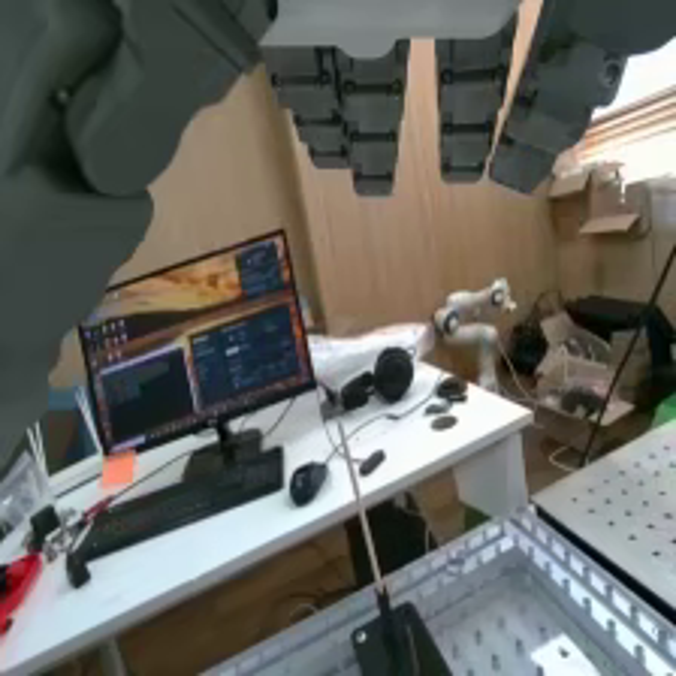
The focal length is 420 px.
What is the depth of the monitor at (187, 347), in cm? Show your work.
Actual span ≈ 53.9 cm
Edge pixels: (88, 381), (299, 310)
Apparent span = √((299 − 88)² + (381 − 310)²) = 223 px
Depth = focal length × actual span / apparent span = 420 × 53.9 / 223 = 101.5 cm
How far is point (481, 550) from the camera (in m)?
0.467
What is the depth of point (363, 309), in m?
2.673
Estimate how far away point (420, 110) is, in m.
2.783
